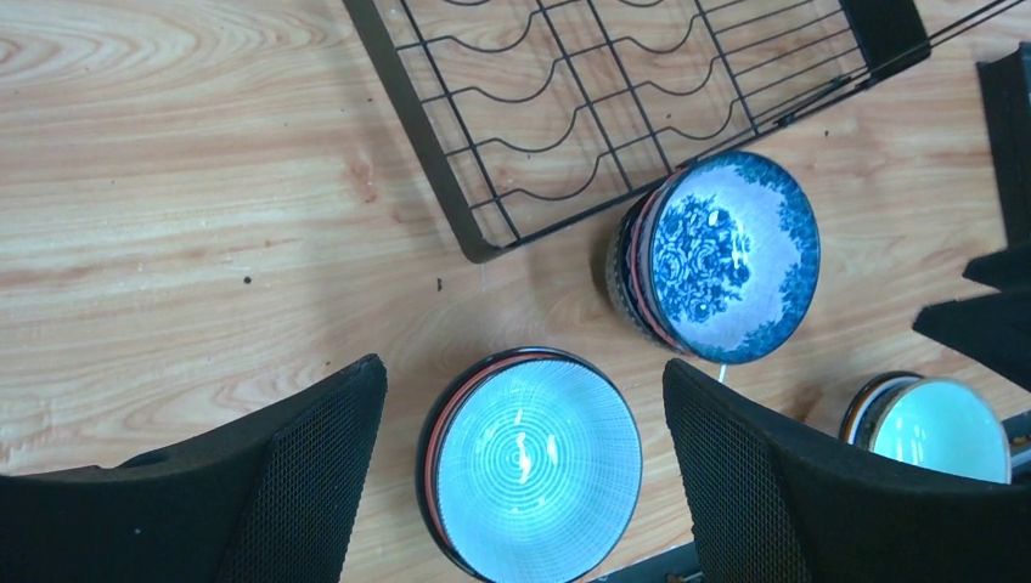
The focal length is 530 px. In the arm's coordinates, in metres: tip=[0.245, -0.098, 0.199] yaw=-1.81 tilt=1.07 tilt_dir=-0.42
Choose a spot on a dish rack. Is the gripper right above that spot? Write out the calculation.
Dish rack: at (563, 97)
Where the gripper would land: (430, 372)
Error right in the image ≈ 0.083 m
Error up in the image ≈ 0.198 m
Image right, in the arm's axes = (cos(yaw), sin(yaw)) = (cos(-1.81), sin(-1.81)) = (-0.237, -0.972)
Image up, in the arm's axes = (-sin(yaw), cos(yaw)) = (0.972, -0.237)
Move = error right × image right + error up × image up = 0.083 × (-0.237, -0.972) + 0.198 × (0.972, -0.237) = (0.173, -0.128) m
Goal = tip + move = (0.245, -0.098) + (0.173, -0.128) = (0.418, -0.226) m
Length of the move = √(0.173² + (-0.128)²) = 0.215 m
Lined up (within 0.02 m)? 0.215 ≥ 0.02, so no
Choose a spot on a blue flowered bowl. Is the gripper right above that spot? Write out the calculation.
Blue flowered bowl: at (732, 258)
Where the gripper would land: (430, 372)
Error right in the image ≈ 0.184 m
Error up in the image ≈ 0.079 m
Image right, in the arm's axes = (cos(yaw), sin(yaw)) = (cos(-1.81), sin(-1.81)) = (-0.237, -0.972)
Image up, in the arm's axes = (-sin(yaw), cos(yaw)) = (0.972, -0.237)
Move = error right × image right + error up × image up = 0.184 × (-0.237, -0.972) + 0.079 × (0.972, -0.237) = (0.033, -0.198) m
Goal = tip + move = (0.245, -0.098) + (0.033, -0.198) = (0.278, -0.296) m
Length of the move = √(0.033² + (-0.198)²) = 0.201 m
Lined up (within 0.02 m)? 0.201 ≥ 0.02, so no
